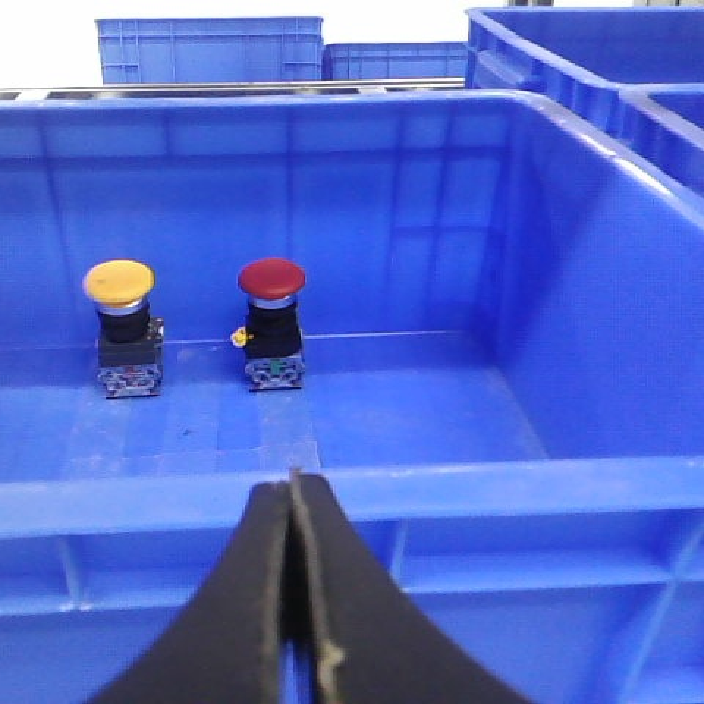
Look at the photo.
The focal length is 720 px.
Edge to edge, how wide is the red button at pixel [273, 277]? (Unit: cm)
4 centimetres wide.

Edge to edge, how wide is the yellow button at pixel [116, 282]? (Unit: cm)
4 centimetres wide.

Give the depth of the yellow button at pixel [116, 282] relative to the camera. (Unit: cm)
I'd estimate 39 centimetres.

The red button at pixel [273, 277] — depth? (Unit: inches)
That's 16 inches.

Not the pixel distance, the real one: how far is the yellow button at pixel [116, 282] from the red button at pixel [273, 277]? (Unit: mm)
The distance is about 85 millimetres.

